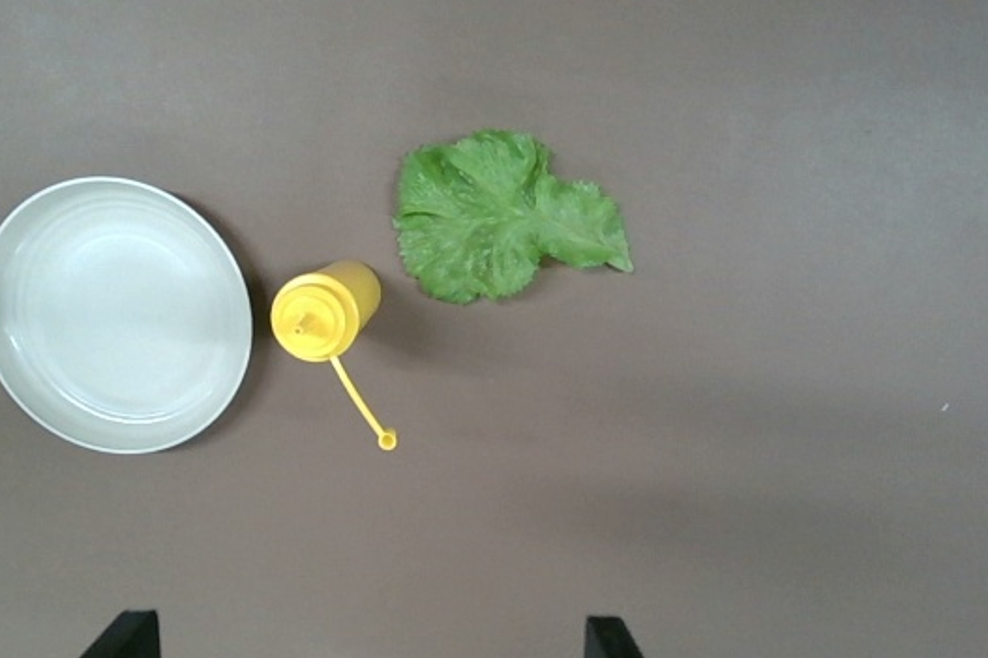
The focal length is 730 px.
If the green lettuce leaf started tipping sideways toward the yellow squeeze bottle at (323, 308), which side of the green lettuce leaf, right or left as the camera sees it, would need a brace? -> left
Moving the center of a region of interest from the yellow squeeze bottle at (323, 308) over to the green lettuce leaf, is the horizontal move to the right or left? -> right
In a y-up frame laid over the photo, is the y component of the offset vector from the green lettuce leaf toward the yellow squeeze bottle at (323, 308) positive or negative? -> negative
